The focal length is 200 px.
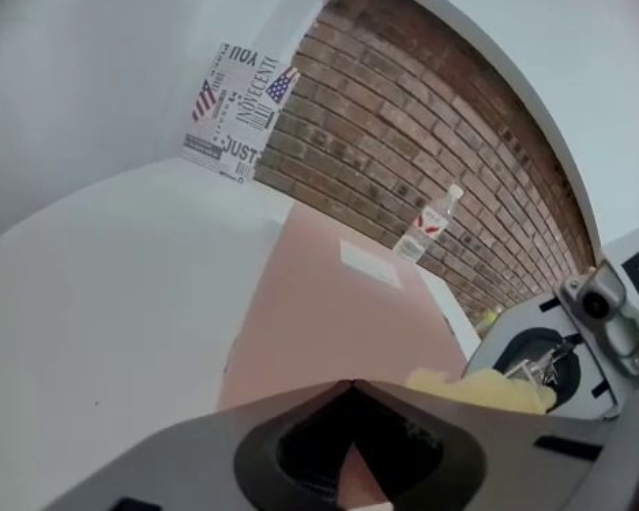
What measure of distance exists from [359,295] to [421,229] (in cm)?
31.7

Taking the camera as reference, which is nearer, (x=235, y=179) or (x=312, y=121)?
(x=235, y=179)

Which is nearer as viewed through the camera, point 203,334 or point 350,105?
point 203,334

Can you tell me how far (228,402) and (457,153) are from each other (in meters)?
0.839

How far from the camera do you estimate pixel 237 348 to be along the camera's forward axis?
0.326 feet

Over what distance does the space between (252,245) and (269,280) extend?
0.477 feet

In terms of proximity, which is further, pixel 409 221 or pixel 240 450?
pixel 409 221

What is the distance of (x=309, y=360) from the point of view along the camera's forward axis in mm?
111

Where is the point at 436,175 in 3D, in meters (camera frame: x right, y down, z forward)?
(0.396, -0.292, 0.632)

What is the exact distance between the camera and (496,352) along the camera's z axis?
97 mm

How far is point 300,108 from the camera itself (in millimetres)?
571

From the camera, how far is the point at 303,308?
14.2 cm

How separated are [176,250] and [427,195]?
73.7 centimetres

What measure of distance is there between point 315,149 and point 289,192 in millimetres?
165

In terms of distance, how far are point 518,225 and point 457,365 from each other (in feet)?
3.089

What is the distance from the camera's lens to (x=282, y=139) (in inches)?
24.38

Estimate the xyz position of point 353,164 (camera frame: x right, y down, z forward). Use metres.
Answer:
(0.104, -0.298, 0.643)

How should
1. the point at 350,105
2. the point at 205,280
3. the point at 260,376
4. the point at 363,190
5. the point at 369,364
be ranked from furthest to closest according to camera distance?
the point at 363,190, the point at 350,105, the point at 205,280, the point at 369,364, the point at 260,376

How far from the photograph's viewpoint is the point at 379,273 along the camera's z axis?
0.801 ft

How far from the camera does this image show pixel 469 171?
61.0 cm

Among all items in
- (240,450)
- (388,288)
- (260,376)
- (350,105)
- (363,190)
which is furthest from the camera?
(363,190)

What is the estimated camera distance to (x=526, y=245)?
719mm

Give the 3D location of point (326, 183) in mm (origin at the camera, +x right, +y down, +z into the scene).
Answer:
(19, -241, 678)
